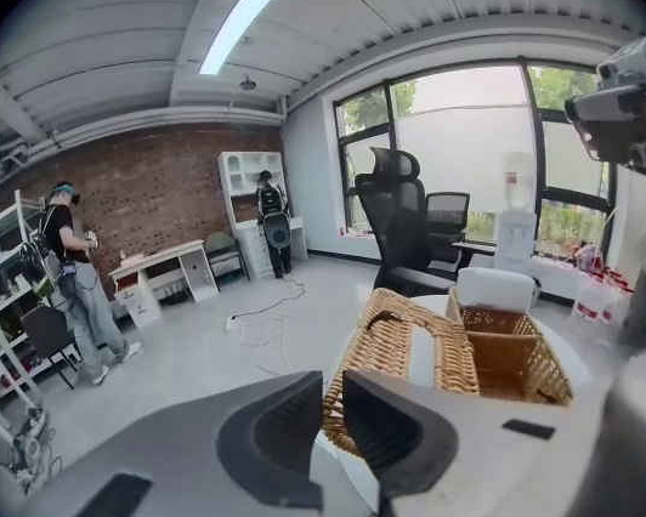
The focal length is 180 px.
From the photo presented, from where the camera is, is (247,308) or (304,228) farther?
(304,228)

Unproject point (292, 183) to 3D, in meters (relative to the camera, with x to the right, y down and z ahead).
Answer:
(-0.584, -1.418, 3.359)

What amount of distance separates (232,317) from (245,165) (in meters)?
2.261

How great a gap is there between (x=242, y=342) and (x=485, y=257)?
8.032 ft

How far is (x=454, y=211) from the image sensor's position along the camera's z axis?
158.7 centimetres

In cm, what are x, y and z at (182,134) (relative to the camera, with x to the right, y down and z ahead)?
(-203.0, -186.4, 205.9)

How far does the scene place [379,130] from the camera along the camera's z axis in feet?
7.372

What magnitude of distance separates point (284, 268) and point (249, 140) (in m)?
2.313

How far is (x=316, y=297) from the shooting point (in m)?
1.890

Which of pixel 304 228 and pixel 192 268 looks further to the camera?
pixel 304 228

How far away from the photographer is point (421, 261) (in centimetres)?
100.4

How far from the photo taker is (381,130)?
87.54 inches

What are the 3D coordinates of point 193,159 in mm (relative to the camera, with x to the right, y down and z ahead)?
(-1900, -1502, 2261)

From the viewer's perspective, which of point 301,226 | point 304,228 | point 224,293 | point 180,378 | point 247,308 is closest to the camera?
point 180,378

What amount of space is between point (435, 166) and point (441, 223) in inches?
32.18

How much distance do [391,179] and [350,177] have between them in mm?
2173

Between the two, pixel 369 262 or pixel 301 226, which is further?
pixel 301 226

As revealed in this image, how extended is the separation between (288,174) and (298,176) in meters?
0.287

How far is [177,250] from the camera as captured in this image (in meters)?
1.909

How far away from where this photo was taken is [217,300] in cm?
211.5

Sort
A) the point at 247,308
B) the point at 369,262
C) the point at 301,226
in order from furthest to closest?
the point at 301,226 > the point at 369,262 > the point at 247,308

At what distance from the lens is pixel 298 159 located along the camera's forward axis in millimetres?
3063

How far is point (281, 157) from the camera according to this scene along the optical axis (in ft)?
10.640
